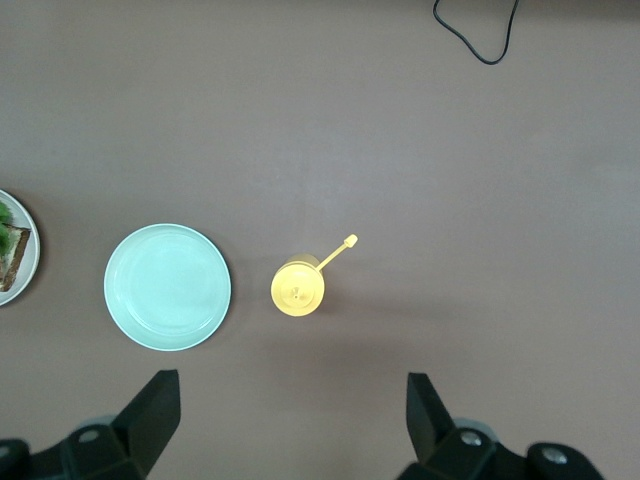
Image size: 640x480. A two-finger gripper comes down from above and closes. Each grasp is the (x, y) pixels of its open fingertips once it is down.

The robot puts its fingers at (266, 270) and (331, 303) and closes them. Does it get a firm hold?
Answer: Yes

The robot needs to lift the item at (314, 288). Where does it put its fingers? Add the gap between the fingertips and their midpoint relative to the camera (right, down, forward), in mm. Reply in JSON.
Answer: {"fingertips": [[268, 271], [329, 302]], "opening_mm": 81, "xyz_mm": [-28, 55, 468]}

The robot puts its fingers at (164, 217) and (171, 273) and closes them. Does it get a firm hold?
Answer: Yes

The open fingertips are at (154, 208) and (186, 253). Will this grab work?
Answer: No

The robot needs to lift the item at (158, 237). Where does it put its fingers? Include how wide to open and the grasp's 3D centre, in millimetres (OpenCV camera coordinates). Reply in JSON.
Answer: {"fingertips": [[146, 222], [167, 274]], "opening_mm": 89, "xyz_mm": [-263, 10, 613]}

